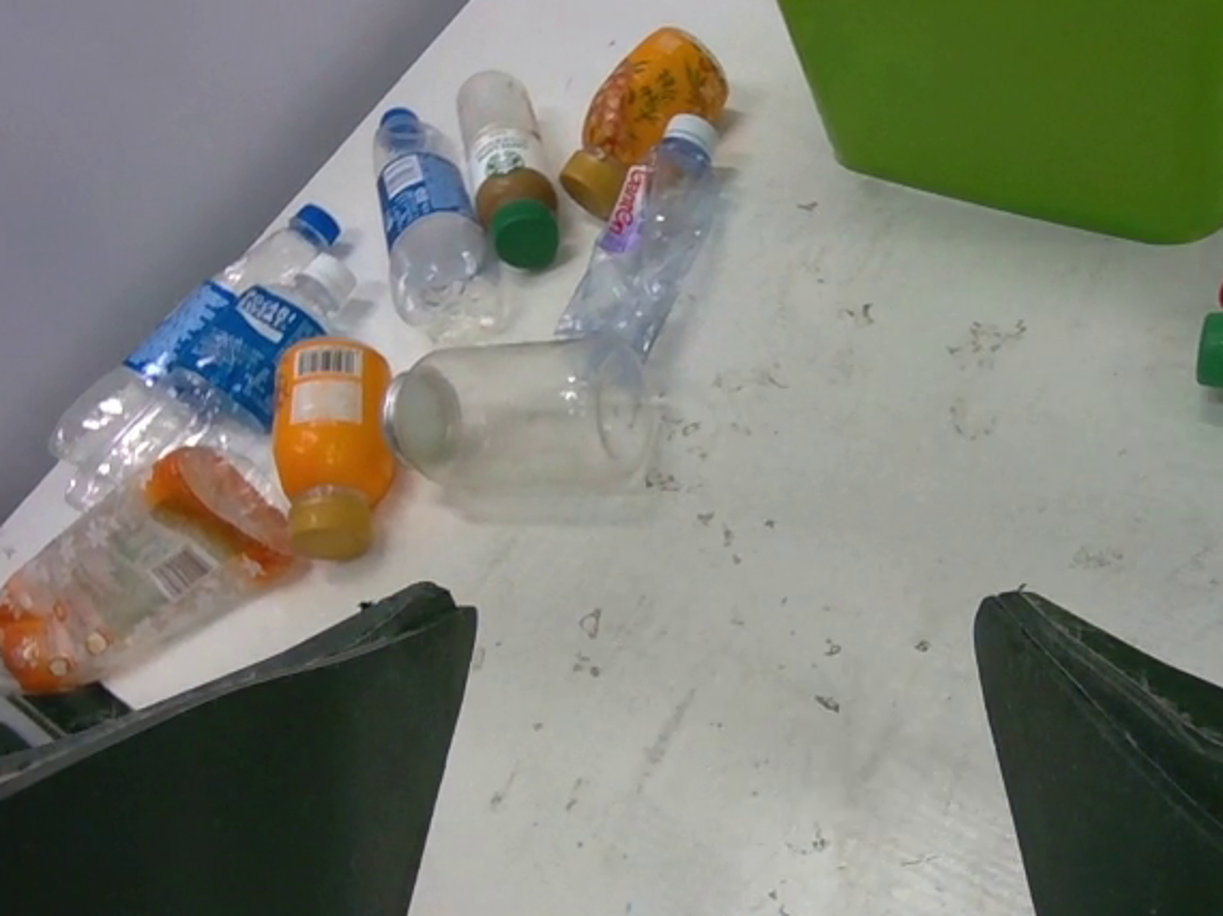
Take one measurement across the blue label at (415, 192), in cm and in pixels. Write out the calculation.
Physical span ~ 5.3 cm
Endpoints: (383, 207), (459, 173)
Apparent span = sqrt((459 - 383)**2 + (207 - 173)**2) = 83 px
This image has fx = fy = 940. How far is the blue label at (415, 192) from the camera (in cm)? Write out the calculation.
Distance = focal length * physical span / apparent span = 940 * 5.3 / 83 = 60.0 cm
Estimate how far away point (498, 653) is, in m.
0.443
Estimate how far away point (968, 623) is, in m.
0.376
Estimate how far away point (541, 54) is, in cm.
73.6
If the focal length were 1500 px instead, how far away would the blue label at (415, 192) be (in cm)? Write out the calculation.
Distance = focal length * physical span / apparent span = 1500 * 5.3 / 83 = 95.8 cm
